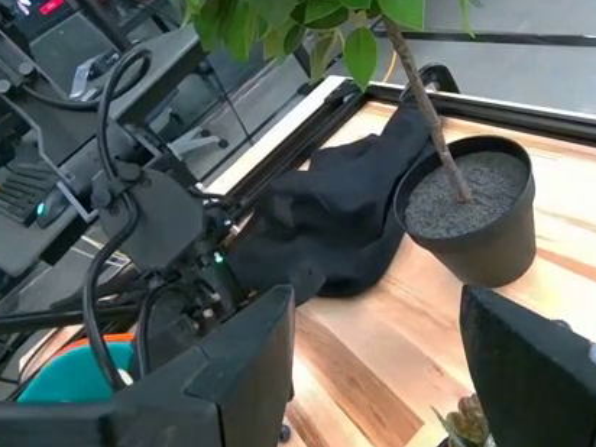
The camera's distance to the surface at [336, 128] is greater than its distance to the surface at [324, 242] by 219 millimetres.
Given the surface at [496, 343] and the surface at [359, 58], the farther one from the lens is the surface at [359, 58].
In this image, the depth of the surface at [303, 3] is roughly 226 millimetres.
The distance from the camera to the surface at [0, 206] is 1332 millimetres.
